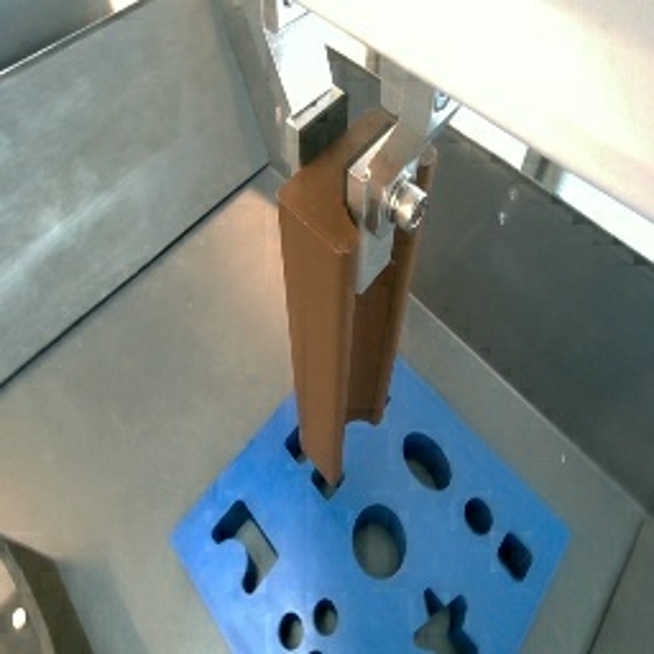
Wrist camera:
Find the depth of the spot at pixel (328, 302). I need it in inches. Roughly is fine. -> Its depth is about 5 inches.
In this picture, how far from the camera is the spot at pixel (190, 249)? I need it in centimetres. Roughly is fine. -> I'd estimate 52 centimetres.
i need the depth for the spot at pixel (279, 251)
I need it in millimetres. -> That's 518 millimetres.
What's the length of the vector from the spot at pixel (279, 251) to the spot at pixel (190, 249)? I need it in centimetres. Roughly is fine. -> Straight line: 12 centimetres.
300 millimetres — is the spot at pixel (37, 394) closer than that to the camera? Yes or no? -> No.
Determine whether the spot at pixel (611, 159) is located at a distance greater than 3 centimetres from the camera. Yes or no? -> Yes.
